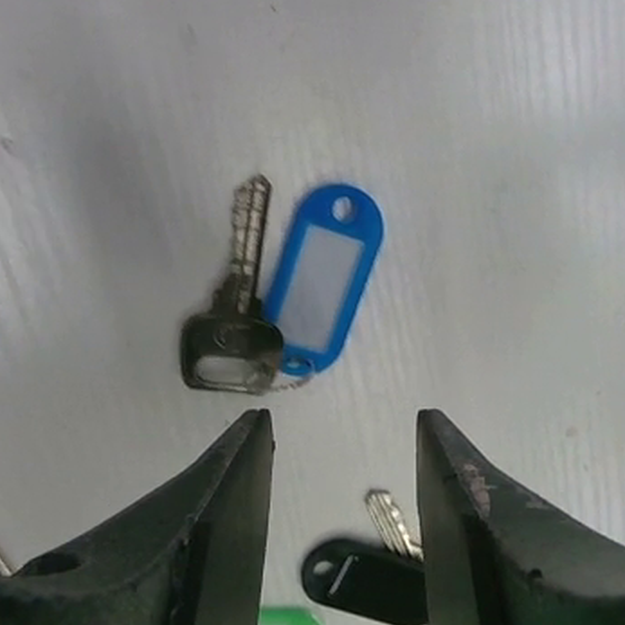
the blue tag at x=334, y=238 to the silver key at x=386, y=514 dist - 83 millimeters.
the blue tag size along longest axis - 49 millimeters.
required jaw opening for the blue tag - 22 millimeters.
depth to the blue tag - 169 millimeters.
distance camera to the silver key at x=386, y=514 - 203 millimeters.
